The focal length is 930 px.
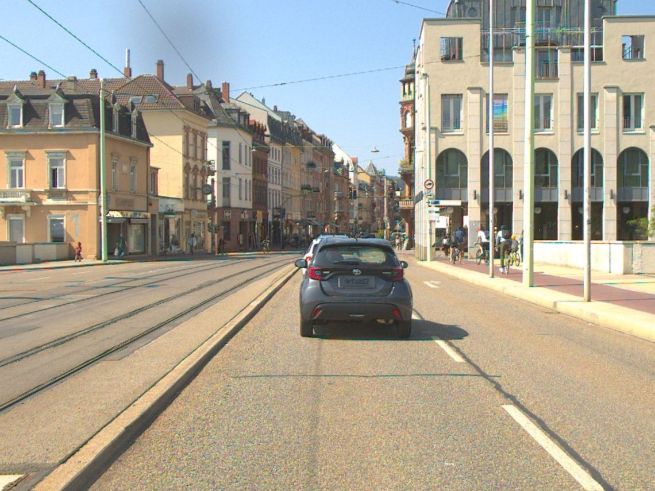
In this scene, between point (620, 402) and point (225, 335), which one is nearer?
point (620, 402)

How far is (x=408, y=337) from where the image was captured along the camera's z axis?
1398 cm

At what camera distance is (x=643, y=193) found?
58.3 m

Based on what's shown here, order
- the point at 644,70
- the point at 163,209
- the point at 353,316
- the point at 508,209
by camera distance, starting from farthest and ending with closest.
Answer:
the point at 163,209 > the point at 508,209 > the point at 644,70 > the point at 353,316

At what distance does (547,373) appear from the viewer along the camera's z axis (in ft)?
34.7

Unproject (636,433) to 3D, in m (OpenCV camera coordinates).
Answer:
(2.49, 1.45, 7.42)

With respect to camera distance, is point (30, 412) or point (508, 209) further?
point (508, 209)

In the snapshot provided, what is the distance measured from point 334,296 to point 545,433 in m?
6.76

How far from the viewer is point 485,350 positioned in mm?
12814

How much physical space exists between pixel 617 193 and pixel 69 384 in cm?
5369

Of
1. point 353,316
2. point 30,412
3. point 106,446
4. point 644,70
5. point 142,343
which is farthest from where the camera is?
point 644,70

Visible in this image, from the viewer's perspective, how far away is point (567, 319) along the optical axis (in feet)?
59.5

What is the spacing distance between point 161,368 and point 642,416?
16.6 feet

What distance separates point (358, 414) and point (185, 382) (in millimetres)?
2323

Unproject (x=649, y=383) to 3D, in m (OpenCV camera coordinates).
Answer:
(3.50, 1.43, 10.03)

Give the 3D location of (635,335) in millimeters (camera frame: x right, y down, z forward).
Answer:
(5012, 1398, 15007)

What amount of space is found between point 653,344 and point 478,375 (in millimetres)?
4511

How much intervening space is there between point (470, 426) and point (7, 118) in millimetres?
59683

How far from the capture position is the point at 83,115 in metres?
61.7

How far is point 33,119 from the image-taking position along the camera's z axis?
6195cm

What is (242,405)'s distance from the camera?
28.0ft

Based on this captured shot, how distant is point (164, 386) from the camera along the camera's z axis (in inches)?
358

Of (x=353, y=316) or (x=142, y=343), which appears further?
(x=353, y=316)
